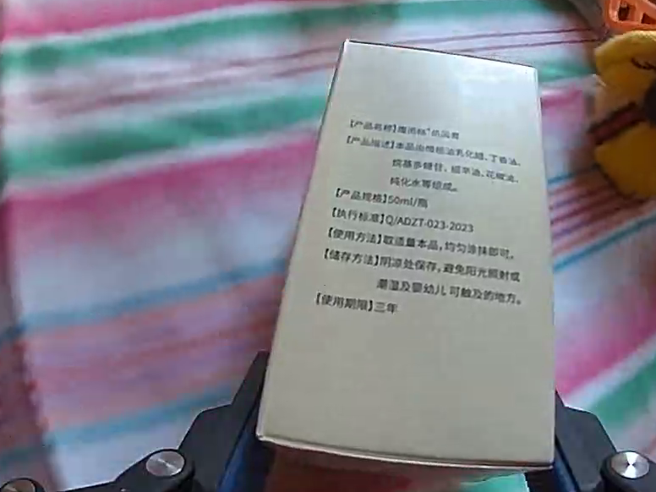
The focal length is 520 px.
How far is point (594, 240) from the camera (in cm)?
18.7
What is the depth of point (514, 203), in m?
0.104
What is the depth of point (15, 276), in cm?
11.4
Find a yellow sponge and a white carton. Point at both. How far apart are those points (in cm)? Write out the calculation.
Yellow sponge: pixel (648, 160), depth ≈ 18.6 cm
White carton: pixel (413, 331), depth ≈ 8.8 cm
Gap in the image plane ≈ 10.5 cm
Depth gap = 18.6 - 8.8 = 9.8 cm
Straight-line distance = √(gap in the image plane² + depth gap²) = √(10.5² + 9.8²) = 14.4 cm
